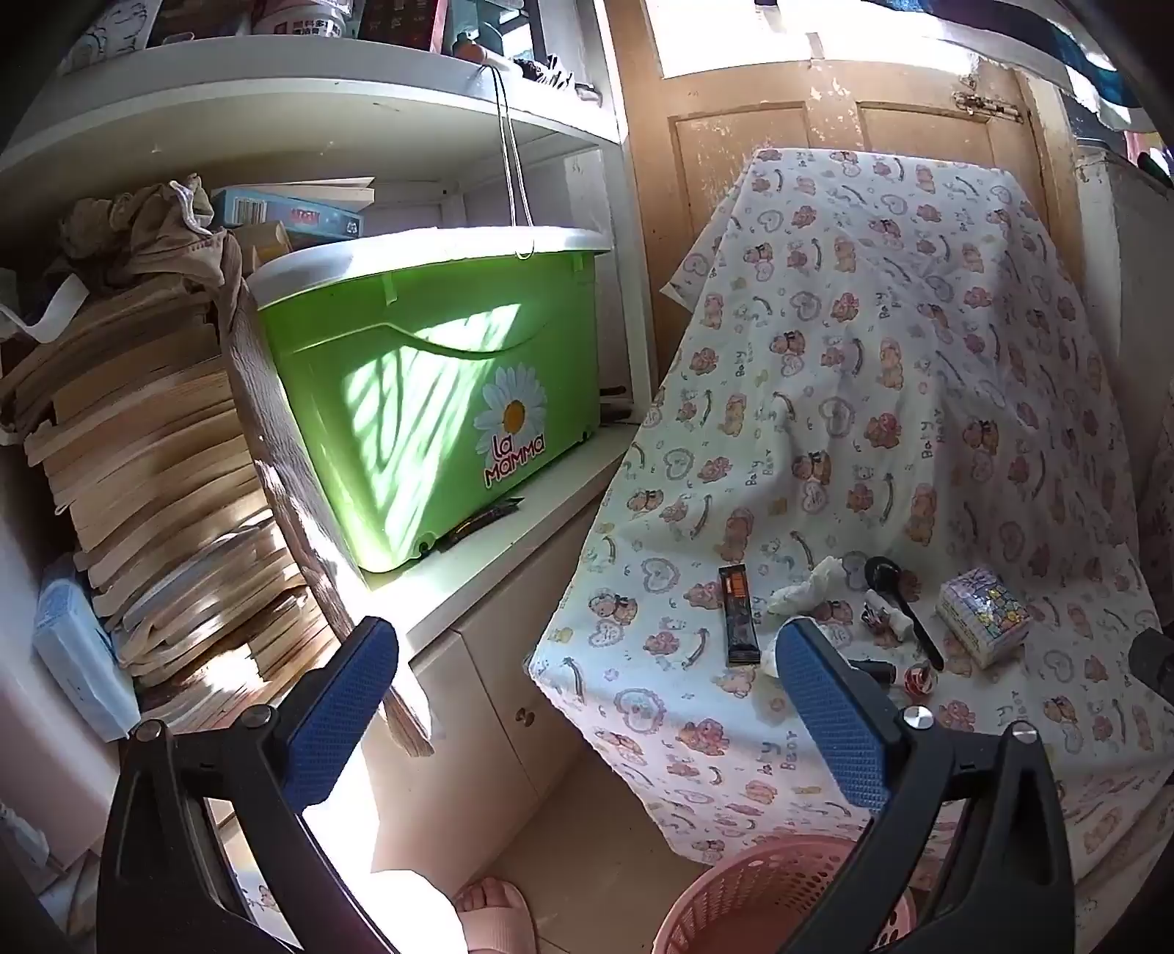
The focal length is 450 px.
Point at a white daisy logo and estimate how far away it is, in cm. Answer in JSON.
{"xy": [511, 428], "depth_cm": 46.1}
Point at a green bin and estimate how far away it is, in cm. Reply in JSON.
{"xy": [434, 359], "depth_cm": 35.0}
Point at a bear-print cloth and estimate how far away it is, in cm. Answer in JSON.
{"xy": [886, 376], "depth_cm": 32.2}
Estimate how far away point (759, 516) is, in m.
0.362
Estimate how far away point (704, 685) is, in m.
0.263
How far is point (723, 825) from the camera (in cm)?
32.8
